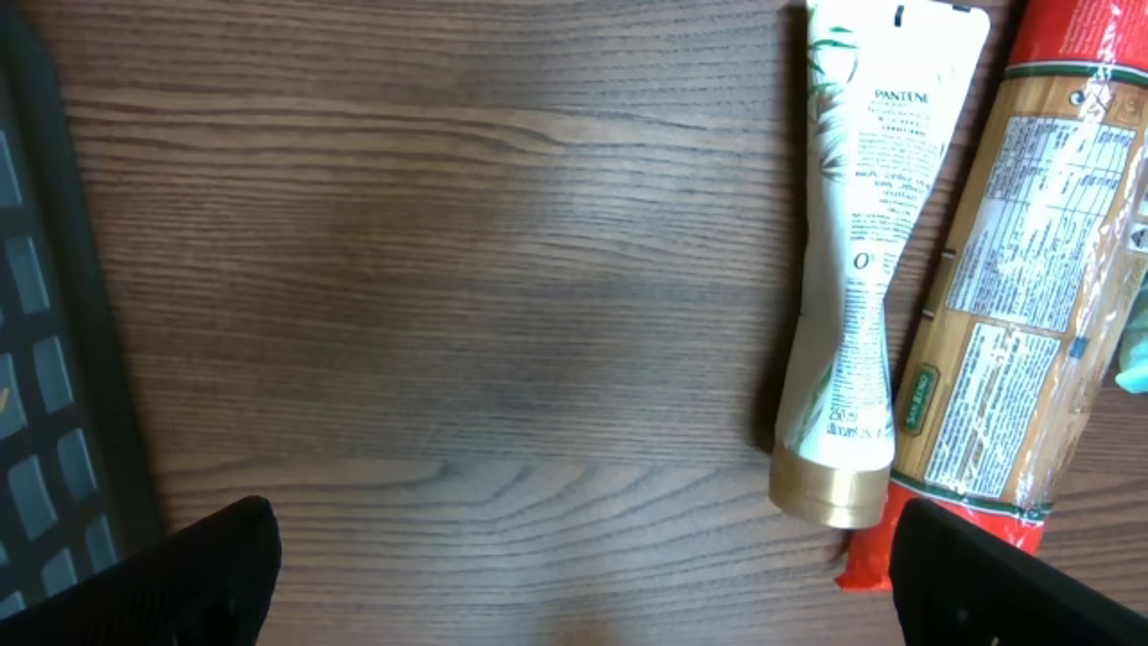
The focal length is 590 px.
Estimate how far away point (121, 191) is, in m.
0.24
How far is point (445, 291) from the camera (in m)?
0.26
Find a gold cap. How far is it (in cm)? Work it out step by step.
Pixel: (834, 496)
Edges: (820, 522), (831, 467)
Size in pixels = sqrt((831 - 820)^2 + (522 - 467)^2) = 56 px
Physical size: about 2.4 cm
Depth = focal length * physical size / size in pixels = 590 * 2.4 / 56 = 25.3 cm
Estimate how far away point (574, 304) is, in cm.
26.5
